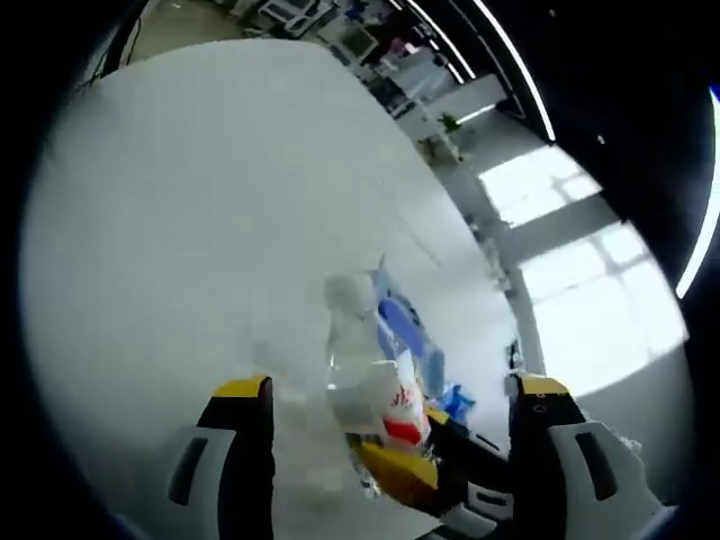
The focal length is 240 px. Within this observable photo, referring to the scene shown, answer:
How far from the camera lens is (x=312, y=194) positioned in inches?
11.42

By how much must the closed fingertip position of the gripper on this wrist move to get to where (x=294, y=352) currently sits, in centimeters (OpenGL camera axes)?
(-7.9, -1.7, -7.4)

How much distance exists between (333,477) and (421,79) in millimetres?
2788

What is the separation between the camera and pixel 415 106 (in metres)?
2.371

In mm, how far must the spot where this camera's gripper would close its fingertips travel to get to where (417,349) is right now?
240

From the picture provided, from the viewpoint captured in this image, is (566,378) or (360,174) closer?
(360,174)

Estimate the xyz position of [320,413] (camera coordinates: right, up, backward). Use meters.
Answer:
(-0.060, -0.127, -0.192)

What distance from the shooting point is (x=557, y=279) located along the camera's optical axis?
2281 millimetres

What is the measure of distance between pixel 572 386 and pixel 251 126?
8.941 ft

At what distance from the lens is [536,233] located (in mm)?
2774

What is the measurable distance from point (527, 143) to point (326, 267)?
17.517 ft

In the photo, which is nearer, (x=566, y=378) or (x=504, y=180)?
(x=566, y=378)

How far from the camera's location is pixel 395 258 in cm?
41.2

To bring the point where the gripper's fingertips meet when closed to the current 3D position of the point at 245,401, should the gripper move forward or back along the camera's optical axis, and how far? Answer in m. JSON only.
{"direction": "back", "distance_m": 0.051}

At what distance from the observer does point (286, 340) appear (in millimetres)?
196

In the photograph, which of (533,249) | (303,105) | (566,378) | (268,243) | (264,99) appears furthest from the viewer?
(533,249)

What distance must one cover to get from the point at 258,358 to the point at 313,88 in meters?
0.539

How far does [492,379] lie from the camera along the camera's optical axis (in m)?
0.681

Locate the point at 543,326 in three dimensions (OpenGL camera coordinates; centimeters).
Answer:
(173.5, -53.3, -213.9)

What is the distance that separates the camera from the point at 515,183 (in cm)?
345.1

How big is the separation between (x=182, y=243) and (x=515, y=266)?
3.182 meters

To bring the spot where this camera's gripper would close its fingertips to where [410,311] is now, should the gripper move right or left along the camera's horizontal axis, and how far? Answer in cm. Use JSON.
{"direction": "right", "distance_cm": 4.4}

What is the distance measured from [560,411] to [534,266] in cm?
311.0

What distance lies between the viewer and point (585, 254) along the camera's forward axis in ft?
7.001

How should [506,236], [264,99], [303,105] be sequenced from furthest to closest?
[506,236] > [303,105] > [264,99]

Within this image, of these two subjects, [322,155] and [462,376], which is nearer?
[322,155]

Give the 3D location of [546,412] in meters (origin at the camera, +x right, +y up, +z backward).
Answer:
(0.061, -0.051, -0.064)
